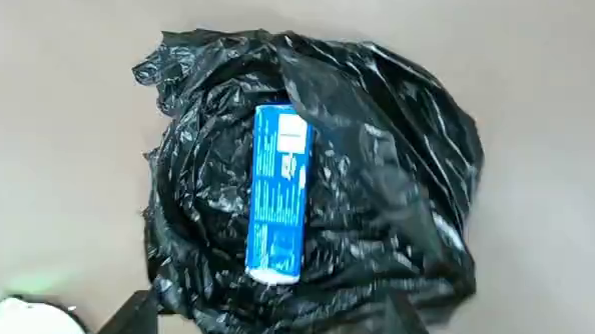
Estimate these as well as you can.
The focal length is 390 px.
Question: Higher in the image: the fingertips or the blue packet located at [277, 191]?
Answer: the blue packet located at [277, 191]

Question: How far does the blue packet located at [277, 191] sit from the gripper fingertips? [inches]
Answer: 9.0

